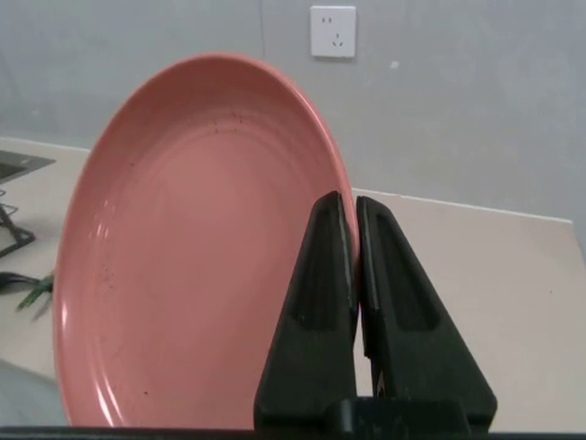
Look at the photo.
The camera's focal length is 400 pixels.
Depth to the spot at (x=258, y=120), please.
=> about 17.2 centimetres
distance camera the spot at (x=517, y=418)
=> about 42.6 centimetres
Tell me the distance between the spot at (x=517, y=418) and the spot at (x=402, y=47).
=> about 59.3 centimetres
